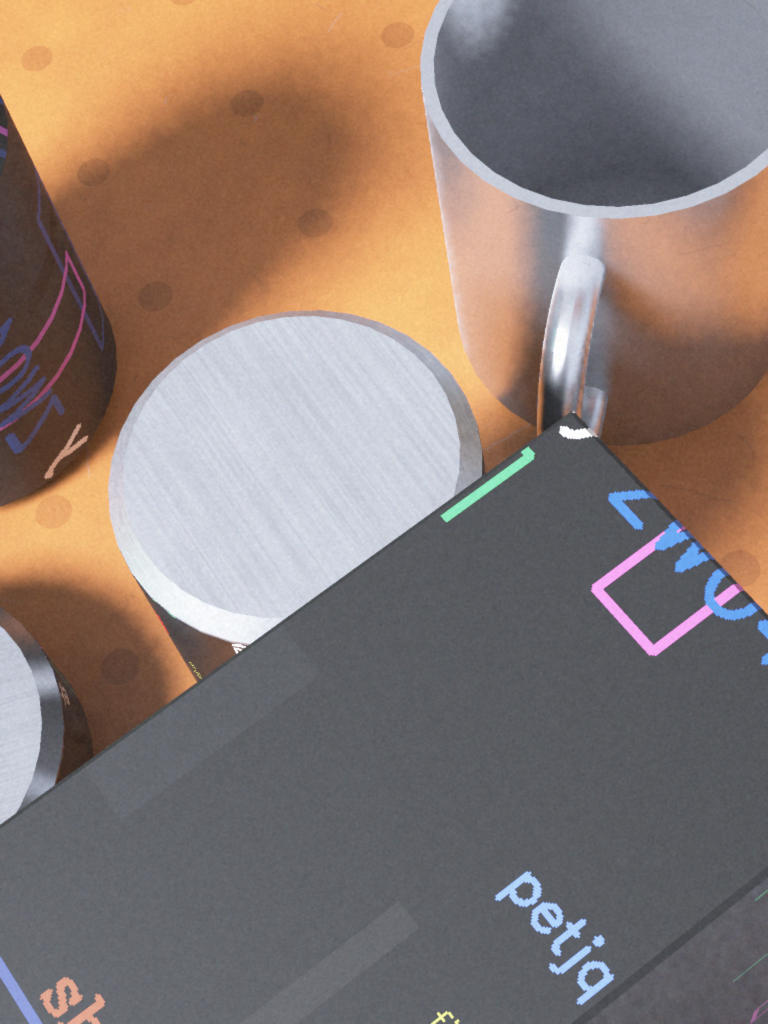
Question: Let me know the depth of the point at [398, 659]. Use centimetres. Reply in plain English.
Answer: Somewhere near 20.4 cm.

Question: Q: distance between the point at [398, 659] and the mug seen at [612, 144], in centimetres? Reply in plain English.
Answer: My estimate is 30.7 cm.

Question: depth from camera for the mug seen at [612, 144]
Use centimetres. Reply in plain English.
Answer: Roughly 48.2 cm from the viewpoint.

Question: Give me the depth of the point at [463, 549]. Use centimetres. Reply in plain English.
Answer: The camera is 20.9 cm from the point at [463, 549].

Question: Find the real distance, not the image one, between the point at [498, 362] and the point at [469, 82]. Use centimetres. Reply in plain English.
Answer: My estimate is 7.0 cm.

